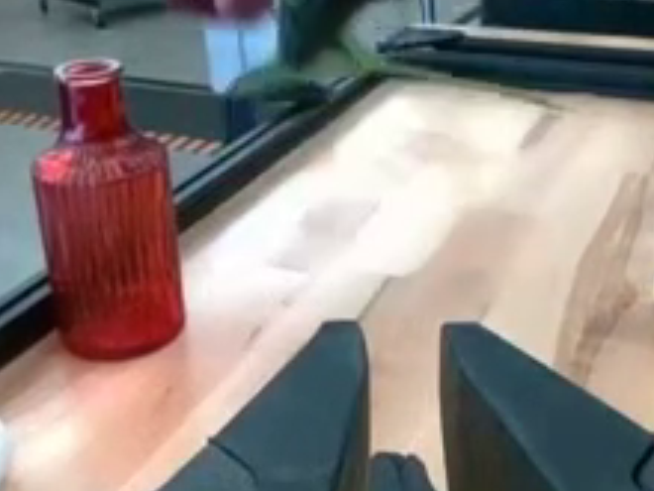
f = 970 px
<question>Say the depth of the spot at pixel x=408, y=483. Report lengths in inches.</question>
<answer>Roughly 12.2 in from the viewpoint.</answer>
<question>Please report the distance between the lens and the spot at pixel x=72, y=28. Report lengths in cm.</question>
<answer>417.9 cm from the camera.</answer>
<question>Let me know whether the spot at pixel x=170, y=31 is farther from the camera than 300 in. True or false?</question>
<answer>false</answer>
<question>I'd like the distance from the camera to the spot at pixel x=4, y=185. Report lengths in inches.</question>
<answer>Somewhere near 106.5 in.</answer>
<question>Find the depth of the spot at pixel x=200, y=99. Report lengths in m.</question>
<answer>Close to 3.242 m.</answer>
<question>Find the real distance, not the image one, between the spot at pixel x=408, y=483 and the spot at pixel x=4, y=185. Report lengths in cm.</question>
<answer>Just about 258.3 cm.</answer>
